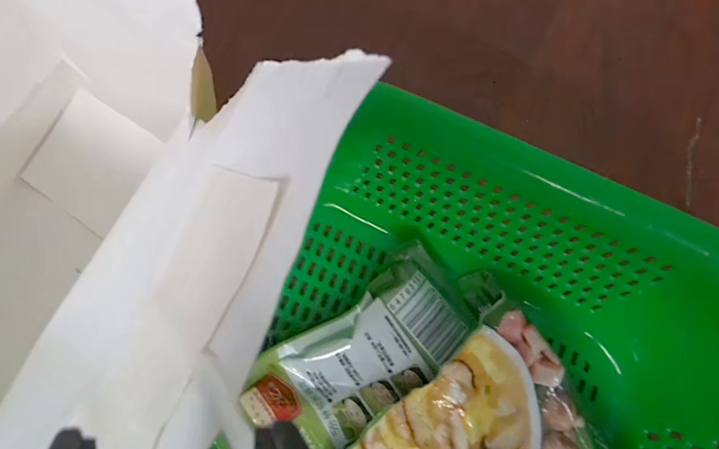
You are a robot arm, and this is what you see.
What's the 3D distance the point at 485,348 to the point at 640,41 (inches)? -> About 8.7 in apart.
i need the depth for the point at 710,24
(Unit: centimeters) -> I'd estimate 44.6 cm.
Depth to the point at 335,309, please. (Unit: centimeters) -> About 37.7 cm from the camera.
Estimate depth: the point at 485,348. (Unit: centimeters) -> I'd estimate 34.0 cm.
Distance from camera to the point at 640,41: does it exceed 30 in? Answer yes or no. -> no
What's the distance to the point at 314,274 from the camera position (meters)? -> That's 0.380 m.
